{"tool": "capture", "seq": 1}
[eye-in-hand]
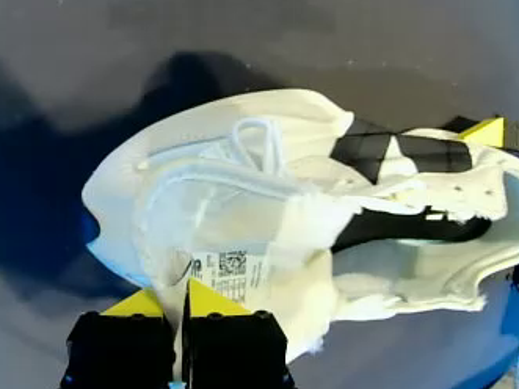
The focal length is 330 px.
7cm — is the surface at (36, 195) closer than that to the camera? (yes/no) No
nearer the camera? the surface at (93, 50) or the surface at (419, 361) The surface at (93, 50)
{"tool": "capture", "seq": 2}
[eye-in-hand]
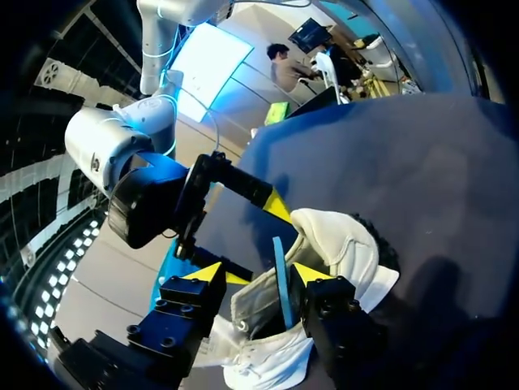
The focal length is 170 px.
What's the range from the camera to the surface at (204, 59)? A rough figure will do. 123cm
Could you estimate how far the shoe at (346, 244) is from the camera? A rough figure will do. 10cm
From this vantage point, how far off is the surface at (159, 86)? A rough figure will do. 42cm
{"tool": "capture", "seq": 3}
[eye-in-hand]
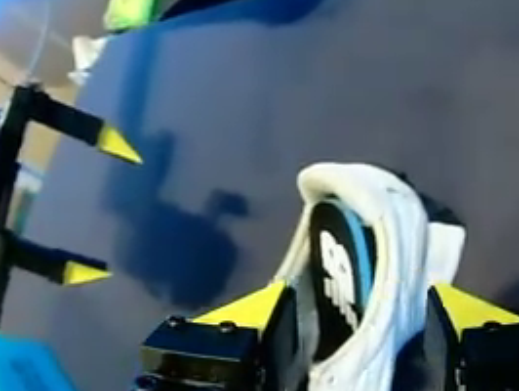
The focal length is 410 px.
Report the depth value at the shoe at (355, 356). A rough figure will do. 20cm
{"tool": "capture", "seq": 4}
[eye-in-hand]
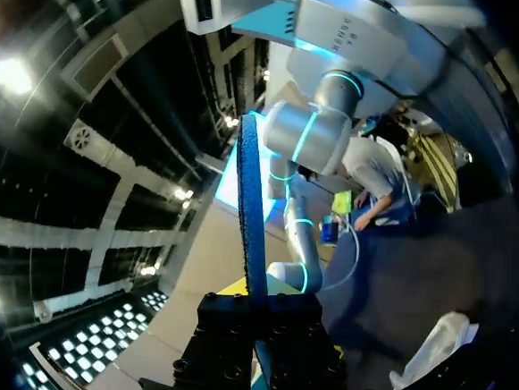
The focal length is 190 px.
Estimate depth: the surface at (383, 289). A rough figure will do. 46cm
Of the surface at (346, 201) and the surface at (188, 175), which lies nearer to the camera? The surface at (346, 201)
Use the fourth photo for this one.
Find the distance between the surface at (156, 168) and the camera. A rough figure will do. 490cm
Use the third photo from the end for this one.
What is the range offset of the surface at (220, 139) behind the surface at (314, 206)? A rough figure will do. 182cm
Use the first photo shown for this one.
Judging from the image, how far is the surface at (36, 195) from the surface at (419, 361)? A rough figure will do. 39cm
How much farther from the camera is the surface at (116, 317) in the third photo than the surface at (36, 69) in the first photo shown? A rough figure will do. 36cm
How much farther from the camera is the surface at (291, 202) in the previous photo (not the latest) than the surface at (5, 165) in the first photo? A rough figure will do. 23cm
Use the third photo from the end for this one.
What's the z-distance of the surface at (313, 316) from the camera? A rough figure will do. 7cm
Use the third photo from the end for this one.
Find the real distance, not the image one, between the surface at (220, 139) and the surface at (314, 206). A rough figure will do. 206cm
